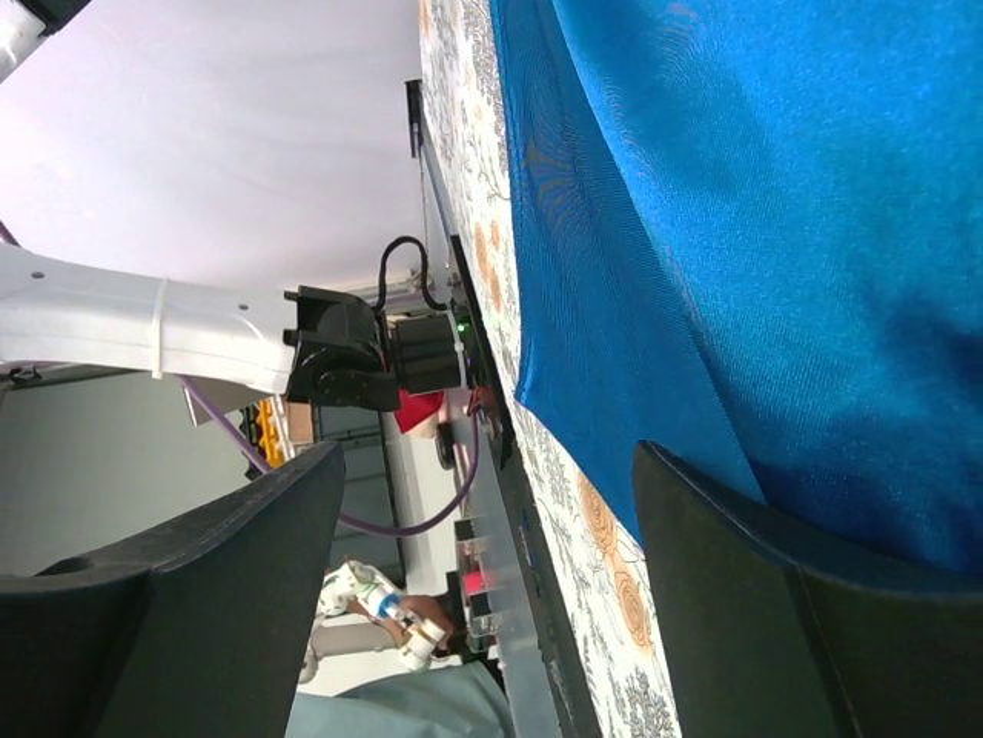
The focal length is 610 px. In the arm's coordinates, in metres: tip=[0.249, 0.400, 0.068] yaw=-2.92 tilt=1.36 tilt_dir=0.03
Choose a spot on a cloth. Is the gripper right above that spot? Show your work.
Cloth: pixel (748, 185)
Going straight down, the gripper lands at: (672, 424)
Offset right in the image ~ 0.007 m
Offset up in the image ~ 0.066 m
Image right, in the arm's axes = (cos(yaw), sin(yaw)) = (cos(-2.92), sin(-2.92)) = (-0.976, -0.220)
Image up, in the arm's axes = (-sin(yaw), cos(yaw)) = (0.220, -0.976)
Move = offset right * image right + offset up * image up = 0.007 * (-0.976, -0.220) + 0.066 * (0.220, -0.976) = (0.008, -0.066) m
Target = tip + move = (0.249, 0.400) + (0.008, -0.066) = (0.257, 0.334) m
Length of the move = sqrt(0.008**2 + (-0.066)**2) = 0.066 m
Lined up (within 0.02 m)? 0.066 >= 0.02, so no
